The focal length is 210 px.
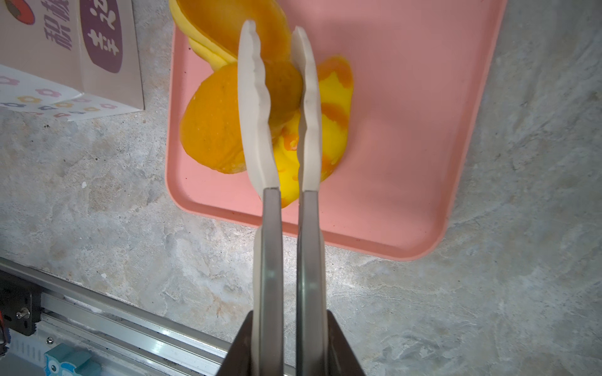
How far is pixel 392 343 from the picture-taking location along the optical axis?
20.6cm

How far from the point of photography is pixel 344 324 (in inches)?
8.41

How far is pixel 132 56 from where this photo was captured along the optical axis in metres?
0.222

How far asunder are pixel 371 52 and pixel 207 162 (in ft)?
0.526

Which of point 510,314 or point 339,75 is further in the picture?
point 510,314

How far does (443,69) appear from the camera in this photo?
17.0 centimetres

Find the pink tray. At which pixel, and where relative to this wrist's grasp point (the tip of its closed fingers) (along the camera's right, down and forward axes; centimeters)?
[407,130], offset (10.1, -10.8, 8.6)

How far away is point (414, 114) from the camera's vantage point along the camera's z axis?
0.584 ft

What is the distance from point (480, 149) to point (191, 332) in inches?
13.42

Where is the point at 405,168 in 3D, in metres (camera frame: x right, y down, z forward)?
(0.101, -0.028, 0.184)

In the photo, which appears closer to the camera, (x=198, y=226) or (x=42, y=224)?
(x=198, y=226)

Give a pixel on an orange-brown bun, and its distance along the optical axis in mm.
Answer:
[208, 130], 142 mm

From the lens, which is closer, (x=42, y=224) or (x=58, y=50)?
(x=58, y=50)

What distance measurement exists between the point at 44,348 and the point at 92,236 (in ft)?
0.624

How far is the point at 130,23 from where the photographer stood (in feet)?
0.729

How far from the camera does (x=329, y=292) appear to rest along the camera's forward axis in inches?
8.39

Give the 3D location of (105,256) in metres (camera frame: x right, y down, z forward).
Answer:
(-0.236, 0.063, 0.270)

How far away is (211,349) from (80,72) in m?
0.285

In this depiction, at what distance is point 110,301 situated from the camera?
27.8 cm
